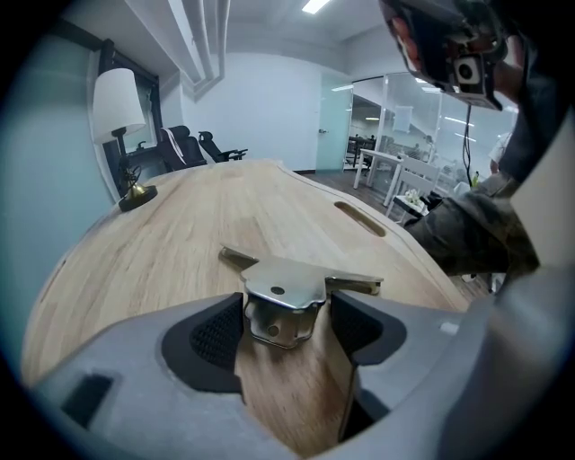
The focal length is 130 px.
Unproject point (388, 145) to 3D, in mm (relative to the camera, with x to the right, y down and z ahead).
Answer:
(1866, -1522, 1928)

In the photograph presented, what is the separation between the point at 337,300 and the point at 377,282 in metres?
0.068

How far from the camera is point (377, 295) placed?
0.366 ft

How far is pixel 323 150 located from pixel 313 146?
0.302 metres

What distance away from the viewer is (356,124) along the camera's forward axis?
2915 millimetres

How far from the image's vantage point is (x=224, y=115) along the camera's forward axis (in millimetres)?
1826

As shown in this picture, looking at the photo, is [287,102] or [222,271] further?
[287,102]

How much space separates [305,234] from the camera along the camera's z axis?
189 millimetres

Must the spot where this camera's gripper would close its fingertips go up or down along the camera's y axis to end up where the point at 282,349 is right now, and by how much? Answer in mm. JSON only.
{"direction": "down", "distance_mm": 36}

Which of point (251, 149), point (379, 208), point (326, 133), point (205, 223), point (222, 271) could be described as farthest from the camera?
point (326, 133)

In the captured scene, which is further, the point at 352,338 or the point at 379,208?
the point at 379,208

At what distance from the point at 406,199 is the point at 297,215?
145.3 cm

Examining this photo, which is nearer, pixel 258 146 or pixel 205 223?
pixel 205 223

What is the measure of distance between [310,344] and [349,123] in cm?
389.6

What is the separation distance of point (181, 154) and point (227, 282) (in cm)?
160.1

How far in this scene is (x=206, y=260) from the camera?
0.468 feet

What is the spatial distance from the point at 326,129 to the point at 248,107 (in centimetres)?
172.1

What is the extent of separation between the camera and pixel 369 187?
2580mm

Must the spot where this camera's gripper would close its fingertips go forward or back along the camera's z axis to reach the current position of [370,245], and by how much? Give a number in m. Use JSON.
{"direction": "forward", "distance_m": 0.060}

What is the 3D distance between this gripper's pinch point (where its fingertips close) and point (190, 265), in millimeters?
123

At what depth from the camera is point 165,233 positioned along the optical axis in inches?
7.05

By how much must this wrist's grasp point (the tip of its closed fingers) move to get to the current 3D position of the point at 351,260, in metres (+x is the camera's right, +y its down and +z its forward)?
(0.068, -0.013, 0.039)

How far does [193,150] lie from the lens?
49.24 inches

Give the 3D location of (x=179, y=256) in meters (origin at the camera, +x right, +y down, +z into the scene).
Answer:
(-0.138, 0.037, 0.144)

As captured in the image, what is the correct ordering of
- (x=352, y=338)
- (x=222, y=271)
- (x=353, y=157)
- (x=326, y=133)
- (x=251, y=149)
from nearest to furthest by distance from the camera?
(x=352, y=338) < (x=222, y=271) < (x=251, y=149) < (x=326, y=133) < (x=353, y=157)

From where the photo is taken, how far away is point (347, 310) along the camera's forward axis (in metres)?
0.065

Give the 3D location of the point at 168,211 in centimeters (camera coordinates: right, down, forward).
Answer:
(-25.6, -3.4, 23.5)
